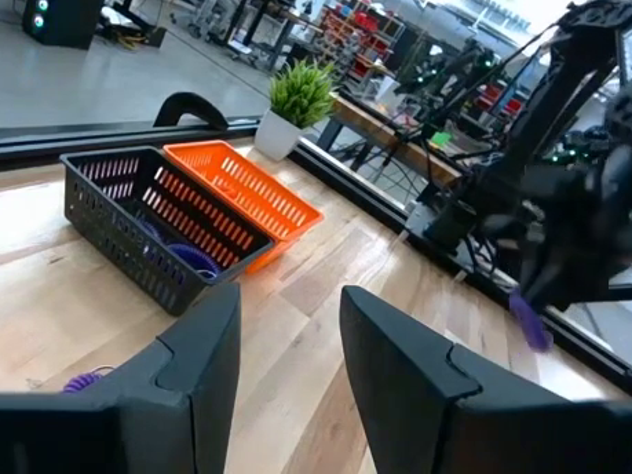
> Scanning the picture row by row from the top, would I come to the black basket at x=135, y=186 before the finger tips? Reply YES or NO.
YES
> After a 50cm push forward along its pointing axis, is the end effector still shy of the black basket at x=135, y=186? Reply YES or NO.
NO
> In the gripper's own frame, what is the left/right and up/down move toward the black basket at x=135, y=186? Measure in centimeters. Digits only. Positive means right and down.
-13.0, 5.0
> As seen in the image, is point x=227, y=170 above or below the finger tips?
above
